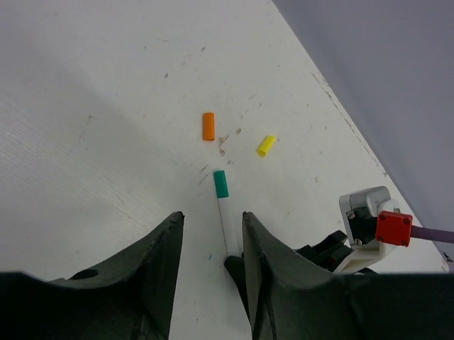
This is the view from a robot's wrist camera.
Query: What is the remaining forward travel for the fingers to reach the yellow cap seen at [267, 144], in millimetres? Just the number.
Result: 183
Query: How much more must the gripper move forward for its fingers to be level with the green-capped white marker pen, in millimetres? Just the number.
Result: 68
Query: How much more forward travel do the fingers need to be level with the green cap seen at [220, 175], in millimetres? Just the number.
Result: 125
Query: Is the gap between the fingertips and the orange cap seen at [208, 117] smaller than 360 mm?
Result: Yep.
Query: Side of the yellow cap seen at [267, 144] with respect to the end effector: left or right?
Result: right
